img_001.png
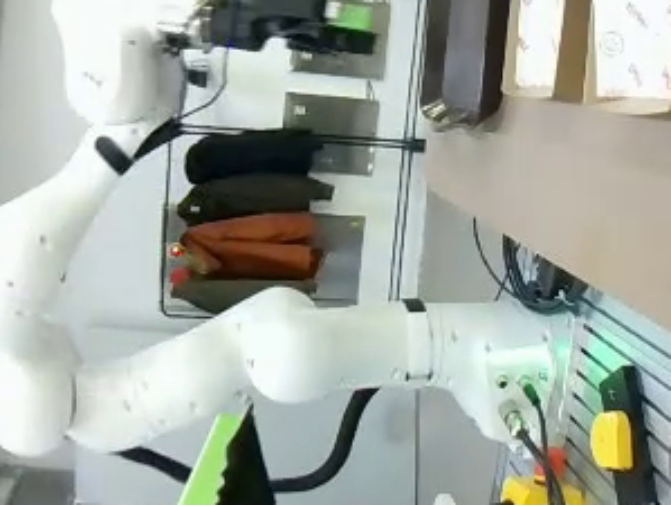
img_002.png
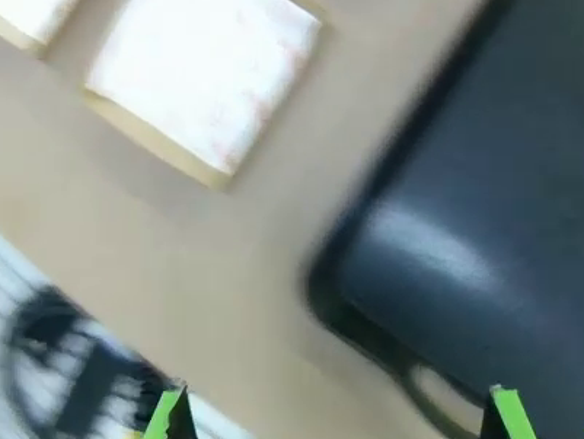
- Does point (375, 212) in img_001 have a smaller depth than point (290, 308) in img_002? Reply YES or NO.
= NO.
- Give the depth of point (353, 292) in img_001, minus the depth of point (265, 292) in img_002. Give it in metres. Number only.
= 4.17
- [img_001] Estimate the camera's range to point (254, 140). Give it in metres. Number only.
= 4.14
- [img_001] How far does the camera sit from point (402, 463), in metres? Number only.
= 4.93
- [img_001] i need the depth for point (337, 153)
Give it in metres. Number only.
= 4.42
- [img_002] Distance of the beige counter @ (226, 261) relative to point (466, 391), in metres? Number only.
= 0.20
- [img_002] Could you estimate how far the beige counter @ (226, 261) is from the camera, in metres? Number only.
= 0.38
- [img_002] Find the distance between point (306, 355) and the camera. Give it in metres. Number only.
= 0.37
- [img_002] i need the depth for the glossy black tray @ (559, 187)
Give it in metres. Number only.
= 0.34
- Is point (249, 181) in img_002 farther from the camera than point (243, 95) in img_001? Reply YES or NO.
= NO.
